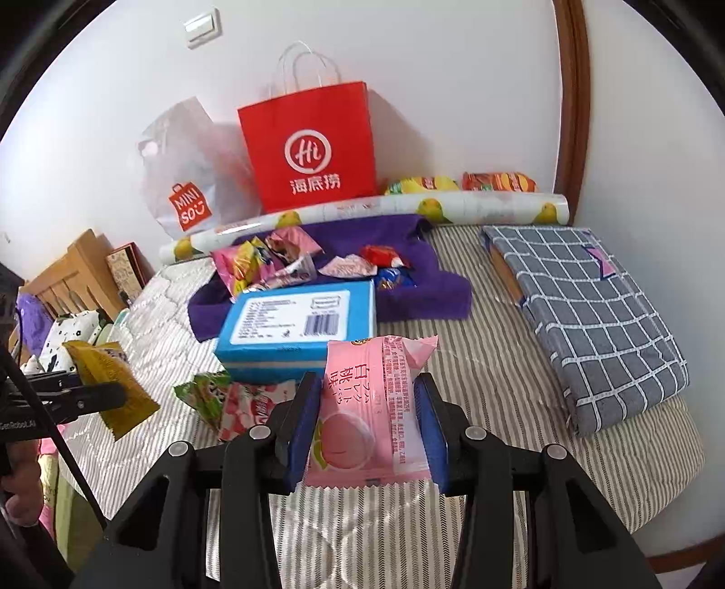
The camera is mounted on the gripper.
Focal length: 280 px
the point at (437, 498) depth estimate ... 17.7 cm.
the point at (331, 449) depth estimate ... 9.8 cm.
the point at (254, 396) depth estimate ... 24.4 cm.
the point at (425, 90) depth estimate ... 43.3 cm.
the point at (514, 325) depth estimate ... 29.6 cm.
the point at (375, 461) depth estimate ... 9.4 cm.
